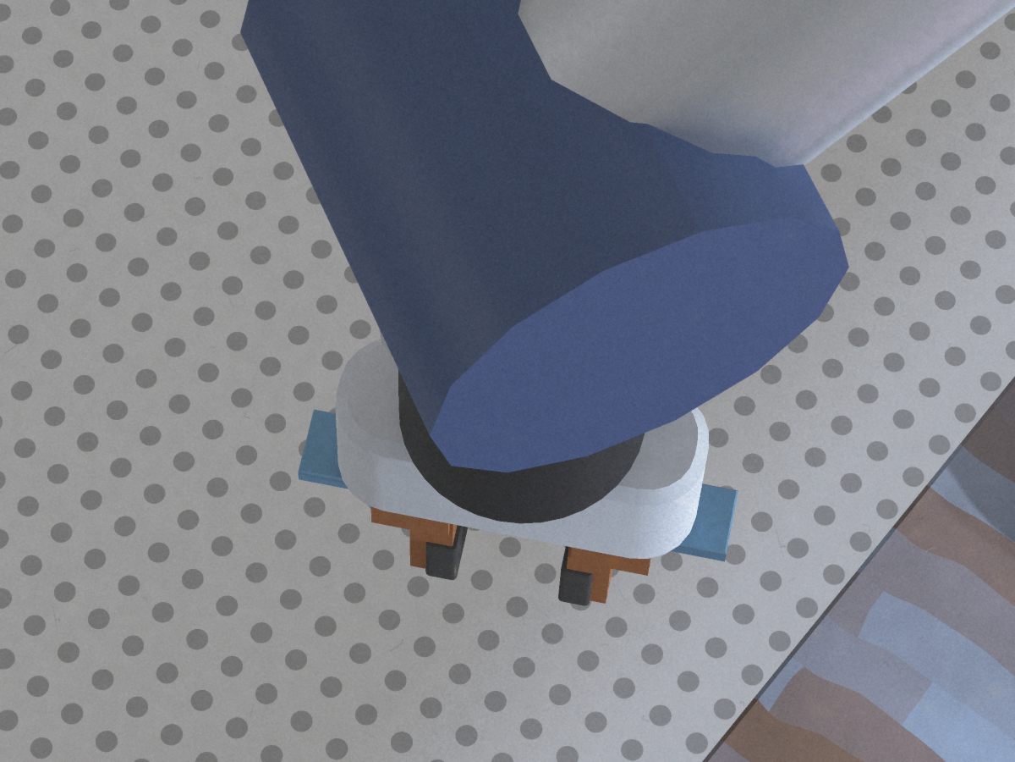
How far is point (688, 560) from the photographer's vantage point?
7.443 feet

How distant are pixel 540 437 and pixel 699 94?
0.102 metres

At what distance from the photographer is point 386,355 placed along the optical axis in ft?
2.965

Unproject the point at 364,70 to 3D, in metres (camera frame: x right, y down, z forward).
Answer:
(-0.032, -0.069, 0.737)

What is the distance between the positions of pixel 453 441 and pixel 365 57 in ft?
0.290

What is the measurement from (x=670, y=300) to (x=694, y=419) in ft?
0.556

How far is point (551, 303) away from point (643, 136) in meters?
0.042

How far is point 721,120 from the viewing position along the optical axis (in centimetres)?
71.3

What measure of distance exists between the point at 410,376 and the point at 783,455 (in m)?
1.574

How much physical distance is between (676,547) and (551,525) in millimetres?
40

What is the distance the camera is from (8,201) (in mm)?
2376

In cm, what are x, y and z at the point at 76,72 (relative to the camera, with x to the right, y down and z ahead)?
(-31.4, -22.4, 241.9)

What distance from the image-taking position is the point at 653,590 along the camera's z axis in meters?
2.260

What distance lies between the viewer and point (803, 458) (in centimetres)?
229.9

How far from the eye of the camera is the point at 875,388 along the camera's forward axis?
2321mm

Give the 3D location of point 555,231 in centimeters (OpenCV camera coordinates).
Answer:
(1.0, -3.2, 70.7)

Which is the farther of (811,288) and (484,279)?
(811,288)

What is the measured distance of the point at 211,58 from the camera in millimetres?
2424

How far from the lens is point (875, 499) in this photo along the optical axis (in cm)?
228.7
